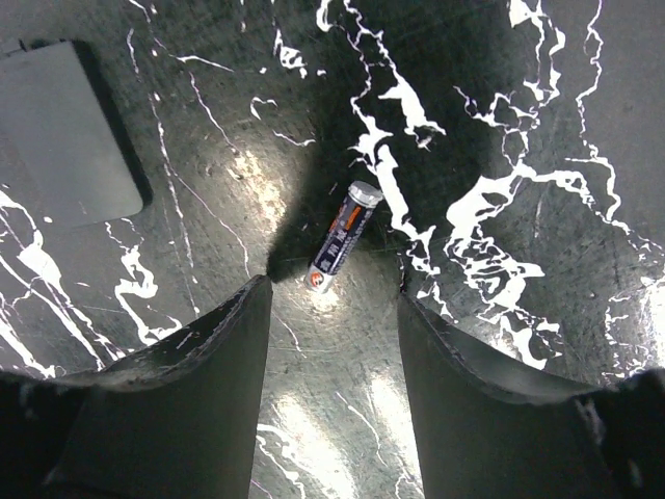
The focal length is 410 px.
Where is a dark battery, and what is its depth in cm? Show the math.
Pixel: (341, 248)
Edge pixels: (328, 229), (354, 244)
Size in the image = sqrt((354 - 328)**2 + (244 - 229)**2) = 30 px
Real size ~ 1.0 cm
Depth = focal length * real size / size in the image = 410 * 1.0 / 30 = 13.7 cm
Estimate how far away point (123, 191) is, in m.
0.14
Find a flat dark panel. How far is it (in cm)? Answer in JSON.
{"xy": [64, 136], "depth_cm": 13.4}
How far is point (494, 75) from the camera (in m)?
0.12
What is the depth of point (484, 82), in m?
0.12
